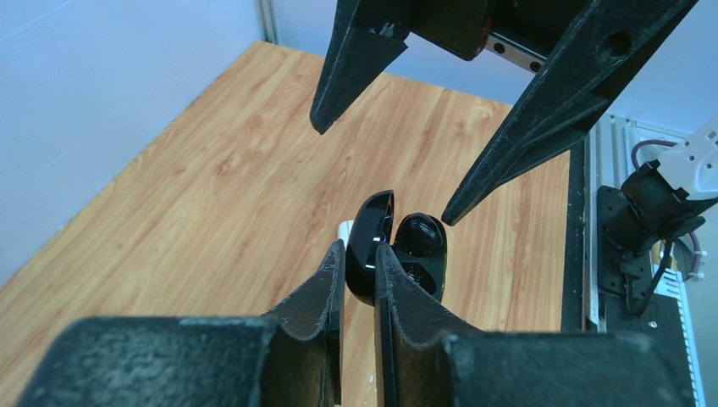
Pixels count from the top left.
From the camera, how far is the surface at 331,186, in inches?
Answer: 23.6 inches
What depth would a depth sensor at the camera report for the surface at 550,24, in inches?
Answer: 6.3 inches
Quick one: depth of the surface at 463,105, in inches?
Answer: 28.9 inches
